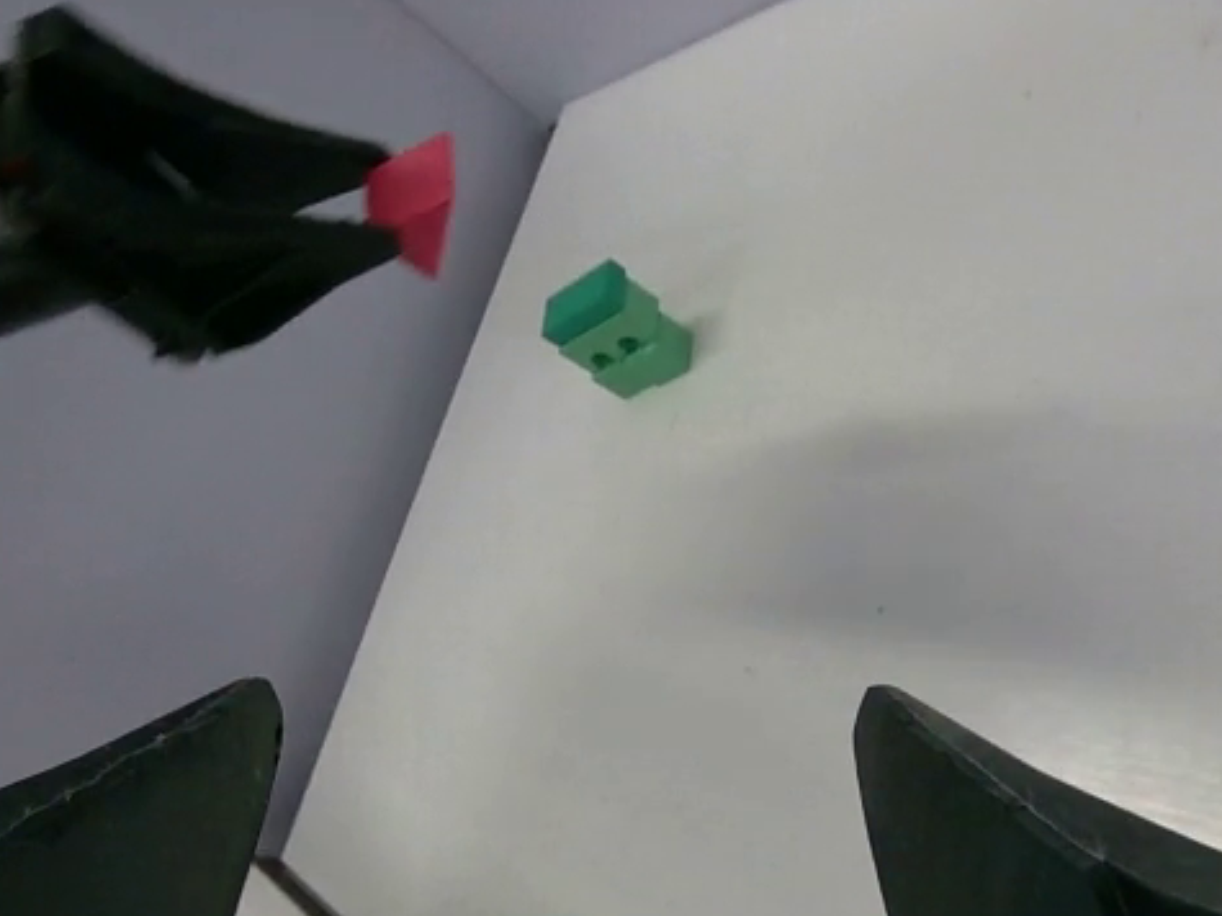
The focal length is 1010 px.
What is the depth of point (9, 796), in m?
0.099
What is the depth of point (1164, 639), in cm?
35.5
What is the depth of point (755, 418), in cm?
56.3
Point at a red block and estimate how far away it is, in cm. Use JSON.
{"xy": [410, 186], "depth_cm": 37.6}
